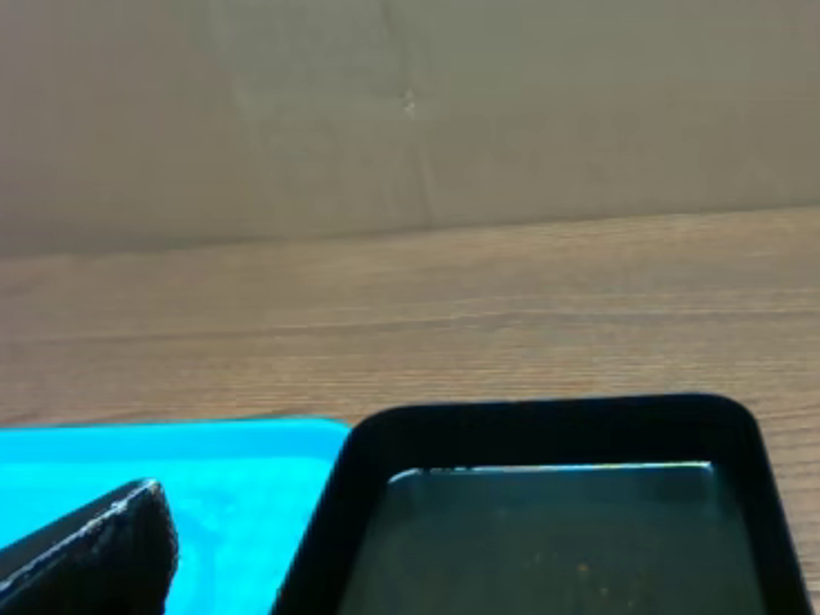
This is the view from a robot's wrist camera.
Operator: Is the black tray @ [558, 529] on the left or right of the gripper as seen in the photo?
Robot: Right
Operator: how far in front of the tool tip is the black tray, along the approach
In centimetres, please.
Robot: 17.1cm
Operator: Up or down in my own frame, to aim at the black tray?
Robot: Down
